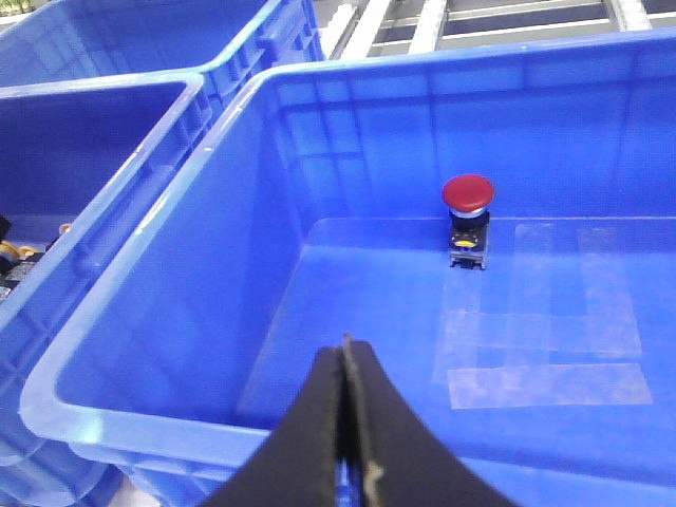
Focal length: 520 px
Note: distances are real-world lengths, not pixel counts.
point (424,47) → point (385,284) length = 20.4 inches
closer one (point (640,56), point (408,250)) = point (640,56)
point (407,24) behind point (589,335) (depth) = 24.8 inches
distance camera to point (594,261) = 16.5 inches
d(point (640,56), point (407,24)) = 28.3 inches
point (385,284) depth (from camera) = 17.7 inches
point (424,47) camera distance = 32.5 inches
